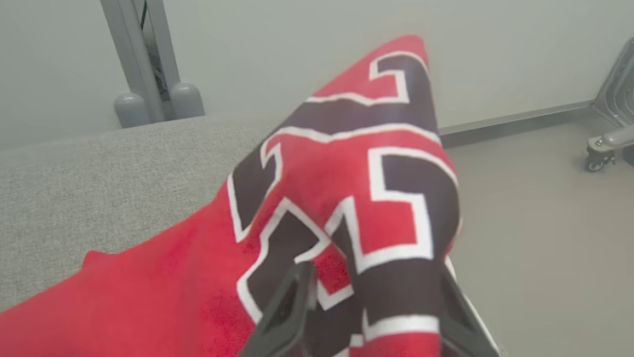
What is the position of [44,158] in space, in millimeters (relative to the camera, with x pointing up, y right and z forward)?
(12, -191, 320)

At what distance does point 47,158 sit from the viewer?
320 mm

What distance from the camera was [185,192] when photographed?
286mm

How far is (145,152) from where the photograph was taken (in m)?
0.325

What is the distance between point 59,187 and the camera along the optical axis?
292 millimetres

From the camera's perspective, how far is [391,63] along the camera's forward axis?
11.1cm

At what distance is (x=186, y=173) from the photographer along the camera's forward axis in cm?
30.4

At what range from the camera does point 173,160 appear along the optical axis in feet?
1.040

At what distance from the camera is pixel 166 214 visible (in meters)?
0.270

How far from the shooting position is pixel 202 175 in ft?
0.991
